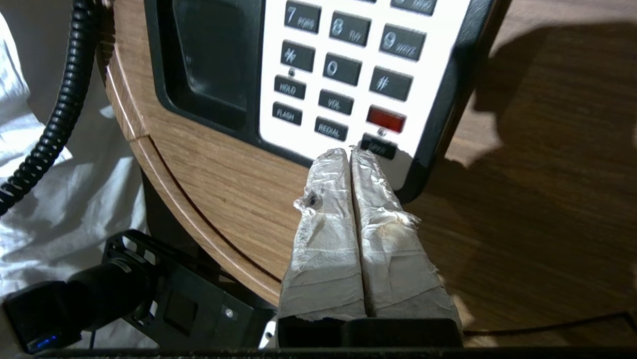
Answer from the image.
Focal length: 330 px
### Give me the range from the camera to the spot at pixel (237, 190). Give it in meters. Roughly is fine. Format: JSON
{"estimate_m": 0.22}

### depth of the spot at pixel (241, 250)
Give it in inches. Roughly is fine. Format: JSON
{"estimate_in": 9}

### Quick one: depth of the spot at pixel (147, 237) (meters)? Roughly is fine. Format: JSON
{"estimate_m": 0.51}

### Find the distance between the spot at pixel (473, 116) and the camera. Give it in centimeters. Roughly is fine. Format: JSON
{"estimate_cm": 15}

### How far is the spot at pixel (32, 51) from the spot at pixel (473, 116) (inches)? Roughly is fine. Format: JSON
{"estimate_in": 22}

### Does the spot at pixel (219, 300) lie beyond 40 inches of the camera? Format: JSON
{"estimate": false}

